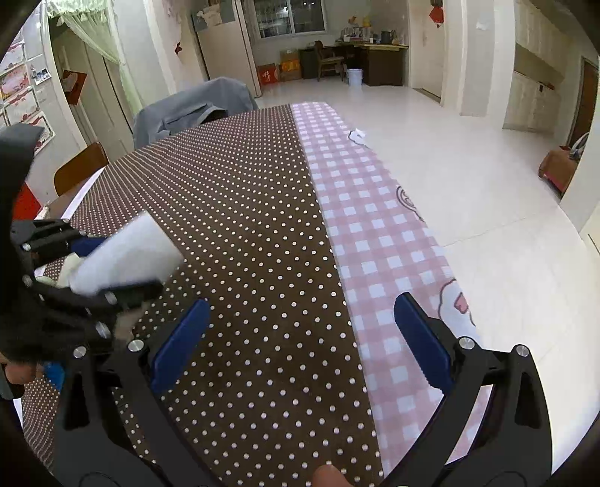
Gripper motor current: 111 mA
Judging from the image, how far is the chair @ (x=191, y=105) from the spot at (x=277, y=226)? Around 72.5 cm.
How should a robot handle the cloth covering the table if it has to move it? Pinch it gently by an edge and lift slowly so that it doesn't snag or drag other things along.
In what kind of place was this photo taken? Inside a home
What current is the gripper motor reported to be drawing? The gripper motor is drawing 111 mA.
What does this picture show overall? A gripper with blue-padded jaws is over a table covered in patterned cloth, with a white object held at the left and a pale-floored room beyond.
